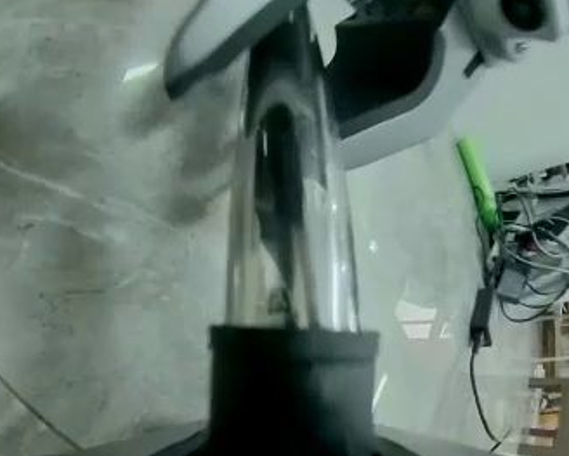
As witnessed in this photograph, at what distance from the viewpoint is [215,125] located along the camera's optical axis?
17.0 centimetres

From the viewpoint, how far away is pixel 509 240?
18.79 inches

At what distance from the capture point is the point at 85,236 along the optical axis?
0.347ft

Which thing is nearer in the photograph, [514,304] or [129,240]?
[129,240]

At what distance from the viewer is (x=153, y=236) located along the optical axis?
0.411ft

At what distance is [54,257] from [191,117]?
0.112m

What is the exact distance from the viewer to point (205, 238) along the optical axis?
5.60 inches

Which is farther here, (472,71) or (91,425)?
(472,71)

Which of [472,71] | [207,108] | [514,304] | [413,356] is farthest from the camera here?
[514,304]

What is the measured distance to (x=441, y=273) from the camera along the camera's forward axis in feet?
1.074

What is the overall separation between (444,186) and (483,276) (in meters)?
0.227

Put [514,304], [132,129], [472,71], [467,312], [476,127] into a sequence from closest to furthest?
[472,71], [132,129], [467,312], [514,304], [476,127]

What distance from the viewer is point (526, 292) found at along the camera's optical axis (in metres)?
0.492

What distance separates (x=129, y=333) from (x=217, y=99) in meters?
0.157

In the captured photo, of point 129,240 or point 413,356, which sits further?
point 413,356

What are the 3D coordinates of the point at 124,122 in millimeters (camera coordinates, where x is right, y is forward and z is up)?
(-87, 134, 62)

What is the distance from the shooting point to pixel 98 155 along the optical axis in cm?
12.0

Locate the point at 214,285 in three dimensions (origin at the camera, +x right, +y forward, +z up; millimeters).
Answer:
(-38, 136, -30)

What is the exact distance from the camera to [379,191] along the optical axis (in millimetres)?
272

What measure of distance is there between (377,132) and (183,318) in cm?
12.4

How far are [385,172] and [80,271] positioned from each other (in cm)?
29.5

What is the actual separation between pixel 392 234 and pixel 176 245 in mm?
217

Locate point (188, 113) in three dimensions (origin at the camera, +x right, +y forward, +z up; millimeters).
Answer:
(-59, 160, 74)
